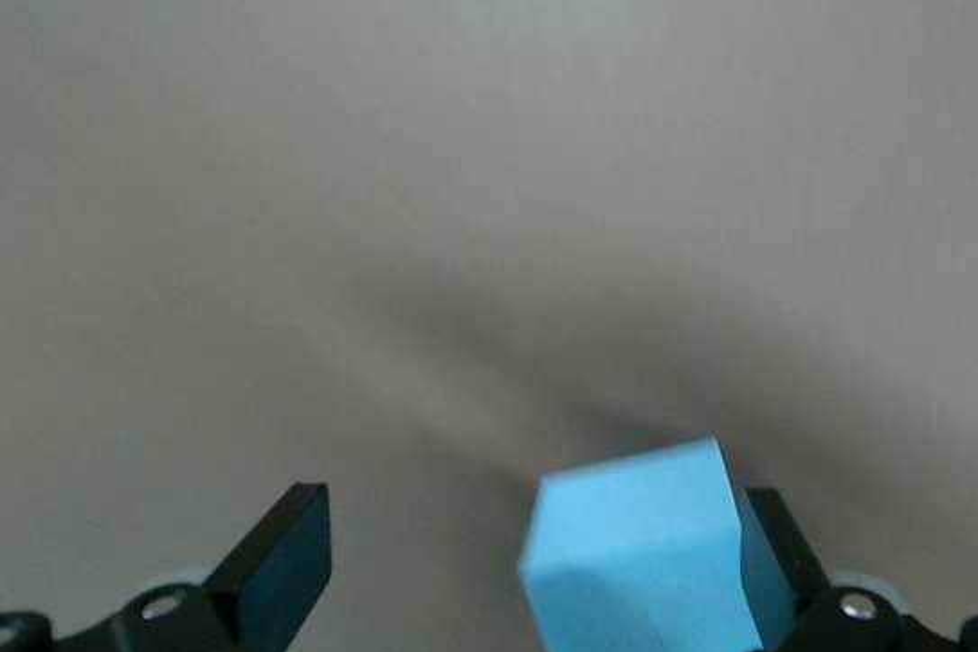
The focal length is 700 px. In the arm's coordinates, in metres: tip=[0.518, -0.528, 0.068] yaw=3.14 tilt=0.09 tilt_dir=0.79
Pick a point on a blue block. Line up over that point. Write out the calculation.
Blue block: pixel (638, 553)
Going straight down, the gripper lands at: (566, 381)
Error right in the image ≈ 0.024 m
Error up in the image ≈ -0.012 m
Image right, in the arm's axes = (cos(yaw), sin(yaw)) = (cos(3.14), sin(3.14)) = (-1.000, 0.002)
Image up, in the arm's axes = (-sin(yaw), cos(yaw)) = (-0.002, -1.000)
Move = error right × image right + error up × image up = 0.024 × (-1.000, 0.002) + (-0.012) × (-0.002, -1.000) = (-0.024, 0.012) m
Target = tip + move = (0.518, -0.528) + (-0.024, 0.012) = (0.494, -0.516) m
Distance to move = √((-0.024)² + 0.012²) = 0.027 m
Already lined up (within 0.02 m)? 0.027 ≥ 0.02, so no
